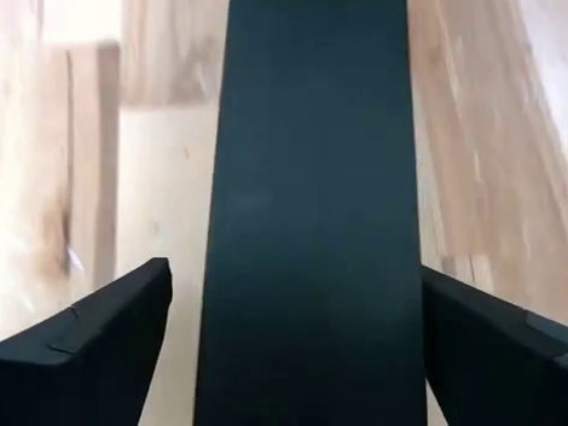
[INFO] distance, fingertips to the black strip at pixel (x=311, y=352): 3.0 cm.
